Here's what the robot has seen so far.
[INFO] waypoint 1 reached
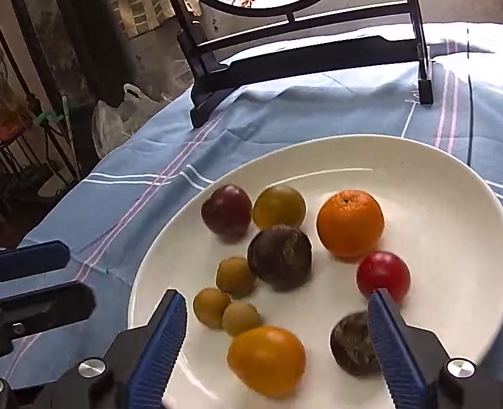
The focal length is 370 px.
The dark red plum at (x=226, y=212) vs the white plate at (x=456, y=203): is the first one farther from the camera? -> yes
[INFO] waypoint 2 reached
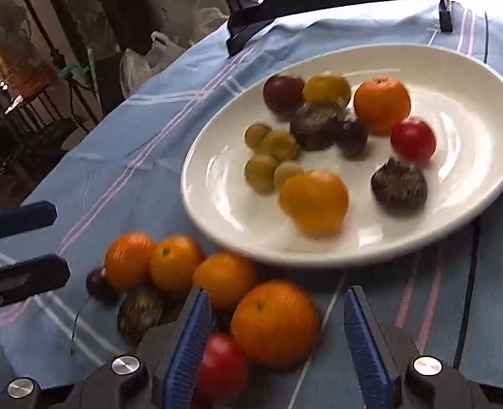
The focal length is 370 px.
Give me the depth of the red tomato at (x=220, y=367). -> 14.9 centimeters
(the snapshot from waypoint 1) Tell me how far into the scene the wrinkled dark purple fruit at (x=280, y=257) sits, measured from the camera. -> 24.2 centimeters
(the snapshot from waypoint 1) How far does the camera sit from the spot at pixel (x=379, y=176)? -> 28.4 centimeters
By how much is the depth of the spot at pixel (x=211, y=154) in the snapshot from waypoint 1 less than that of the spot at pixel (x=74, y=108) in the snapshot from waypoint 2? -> 189.4 centimeters
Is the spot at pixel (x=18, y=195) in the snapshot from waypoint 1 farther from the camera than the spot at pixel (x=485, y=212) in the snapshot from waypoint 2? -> yes
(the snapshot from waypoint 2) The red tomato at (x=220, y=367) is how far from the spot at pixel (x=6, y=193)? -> 352.1 centimeters
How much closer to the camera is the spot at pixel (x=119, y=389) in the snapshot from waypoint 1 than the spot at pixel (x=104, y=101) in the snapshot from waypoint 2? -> 171.1 centimeters
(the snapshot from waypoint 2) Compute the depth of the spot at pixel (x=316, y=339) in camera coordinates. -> 18.0 centimeters
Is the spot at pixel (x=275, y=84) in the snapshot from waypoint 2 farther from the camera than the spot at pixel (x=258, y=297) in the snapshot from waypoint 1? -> yes
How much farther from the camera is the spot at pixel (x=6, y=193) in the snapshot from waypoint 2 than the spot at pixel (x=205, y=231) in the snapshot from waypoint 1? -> 253.8 centimeters
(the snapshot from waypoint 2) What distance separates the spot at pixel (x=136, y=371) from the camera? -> 7.6 centimeters
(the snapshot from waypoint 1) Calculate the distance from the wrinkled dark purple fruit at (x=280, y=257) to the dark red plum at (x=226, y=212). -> 6.7 centimeters
